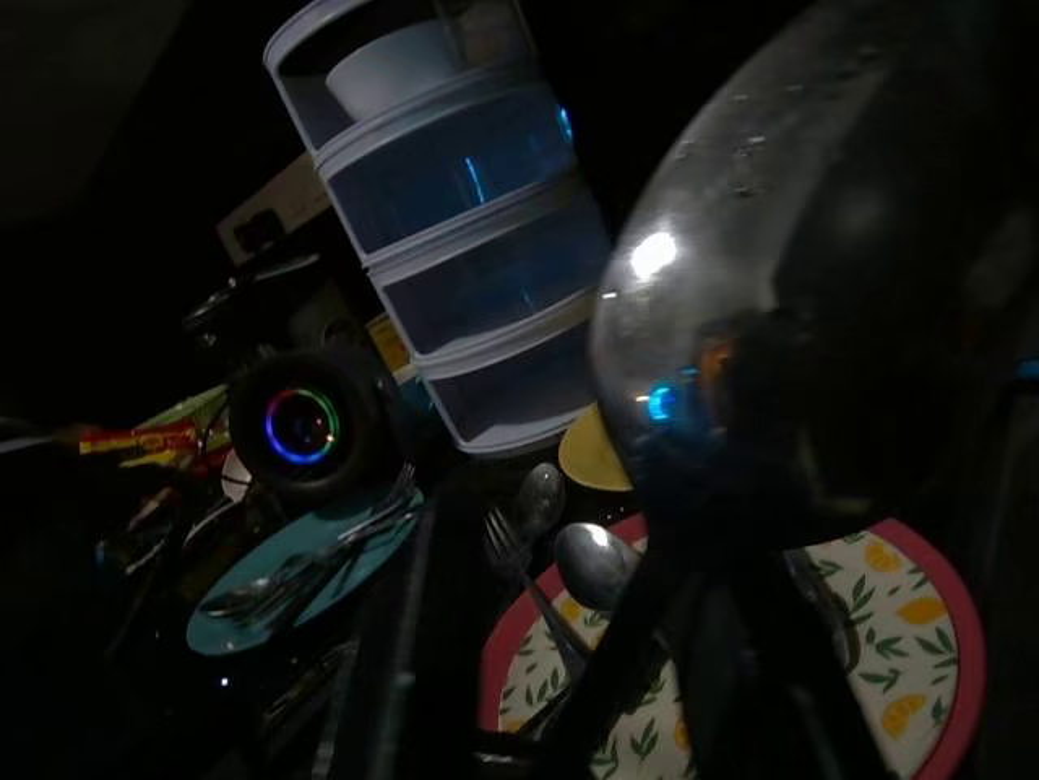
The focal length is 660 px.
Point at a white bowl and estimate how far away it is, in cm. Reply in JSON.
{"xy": [409, 60], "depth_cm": 52.7}
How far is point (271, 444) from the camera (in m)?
0.644
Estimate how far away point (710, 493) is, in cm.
8.3
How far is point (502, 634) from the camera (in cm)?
33.5
